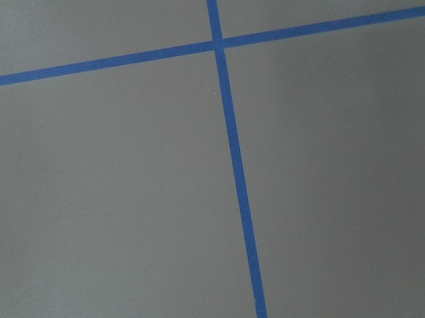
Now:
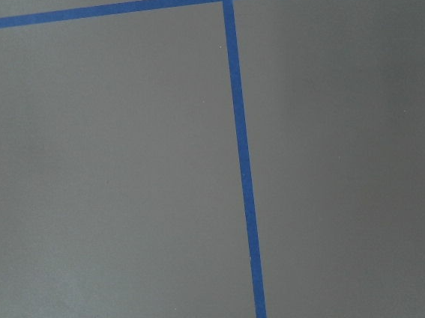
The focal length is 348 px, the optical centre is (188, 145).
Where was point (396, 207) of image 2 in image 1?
[397, 242]
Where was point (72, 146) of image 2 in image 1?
[75, 194]
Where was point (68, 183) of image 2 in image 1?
[72, 231]
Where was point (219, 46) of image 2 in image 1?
[214, 93]
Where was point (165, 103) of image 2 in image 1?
[163, 149]
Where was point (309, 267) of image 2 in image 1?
[314, 306]
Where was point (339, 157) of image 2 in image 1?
[336, 194]
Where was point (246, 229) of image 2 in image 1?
[249, 270]
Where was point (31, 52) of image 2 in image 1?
[34, 105]
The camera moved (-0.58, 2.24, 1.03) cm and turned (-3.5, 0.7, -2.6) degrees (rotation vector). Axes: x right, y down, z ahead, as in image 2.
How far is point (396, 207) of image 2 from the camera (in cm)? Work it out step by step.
Match in image 1: (397, 242)
Lens distortion: small
Without the rotation = (397, 242) rotated by (3.5, -0.7, 2.6) degrees = (384, 228)
Disparity in y = 228 − 207 = 21 px
Pixels from centre = 228 − 145 = 83 px
Depth = (focal length × move down − pixels from centre × move ahead) / disparity = (348 × 2.24 − 83 × 1.03) / 21 = (779.52 − 85.49) / 21 = 694.03 / 21 = 33.0 cm
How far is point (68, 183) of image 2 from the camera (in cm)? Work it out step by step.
Match in image 1: (72, 231)
Lens distortion: small
Without the rotation = (72, 231) rotated by (3.5, -0.7, 2.6) degrees = (65, 204)
Disparity in y = 204 − 183 = 21 px
Pixels from centre = 204 − 145 = 59 px
Depth = (focal length × move down − pixels from centre × move ahead) / disparity = (348 × 2.24 − 59 × 1.03) / 21 = (779.52 − 60.77) / 21 = 718.75 / 21 = 34.2 cm
